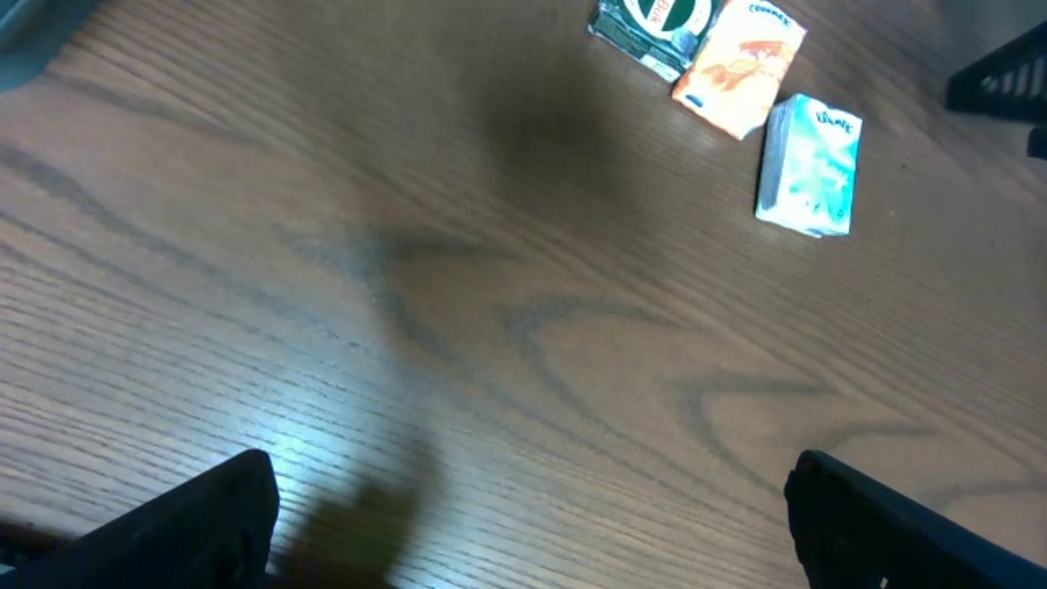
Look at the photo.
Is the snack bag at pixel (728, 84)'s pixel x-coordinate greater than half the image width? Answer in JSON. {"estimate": "yes"}
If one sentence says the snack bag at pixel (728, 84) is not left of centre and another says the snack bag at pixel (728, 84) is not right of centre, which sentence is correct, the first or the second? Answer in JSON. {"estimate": "the first"}
